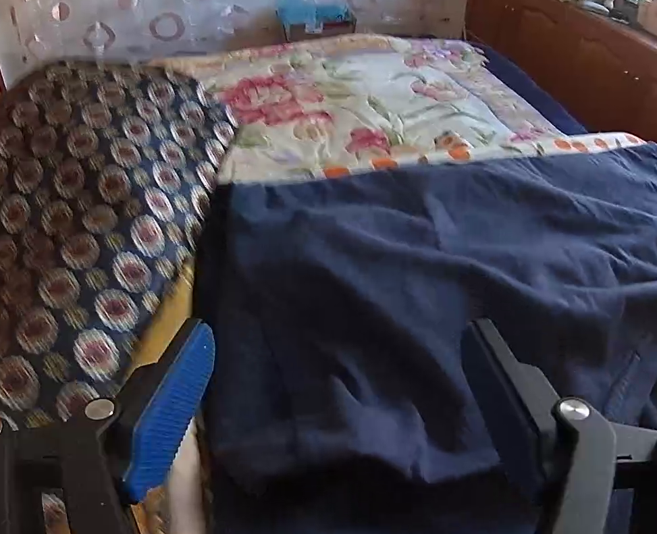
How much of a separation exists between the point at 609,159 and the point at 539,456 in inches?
14.94

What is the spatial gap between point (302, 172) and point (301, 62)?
21.41 inches

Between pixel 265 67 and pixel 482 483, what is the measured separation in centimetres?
112.6

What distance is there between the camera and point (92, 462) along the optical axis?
6.0 centimetres

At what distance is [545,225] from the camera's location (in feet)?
0.893

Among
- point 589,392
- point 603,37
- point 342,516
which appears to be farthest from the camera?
point 603,37

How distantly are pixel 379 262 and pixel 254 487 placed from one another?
13.0 cm

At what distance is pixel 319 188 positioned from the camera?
269mm

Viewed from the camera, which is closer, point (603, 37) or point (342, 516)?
point (342, 516)

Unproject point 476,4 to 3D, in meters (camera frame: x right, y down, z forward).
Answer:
(0.755, -1.315, 1.714)

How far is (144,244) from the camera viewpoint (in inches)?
6.23

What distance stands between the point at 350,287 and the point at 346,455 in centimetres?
8.5

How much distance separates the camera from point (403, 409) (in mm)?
177

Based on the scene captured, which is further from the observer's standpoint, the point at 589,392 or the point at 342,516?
the point at 589,392

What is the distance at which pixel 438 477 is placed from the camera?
0.509 feet

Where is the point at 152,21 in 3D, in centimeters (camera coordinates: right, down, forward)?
(-78.9, -105.4, 148.5)

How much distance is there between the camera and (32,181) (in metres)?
0.144

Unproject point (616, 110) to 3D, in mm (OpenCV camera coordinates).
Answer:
(1064, -546, 1184)

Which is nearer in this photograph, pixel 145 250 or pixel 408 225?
pixel 145 250

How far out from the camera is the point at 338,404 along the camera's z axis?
0.176 metres

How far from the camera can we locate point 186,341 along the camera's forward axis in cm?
10.2

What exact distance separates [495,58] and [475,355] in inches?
55.83

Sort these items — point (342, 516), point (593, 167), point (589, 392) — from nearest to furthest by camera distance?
point (342, 516) → point (589, 392) → point (593, 167)
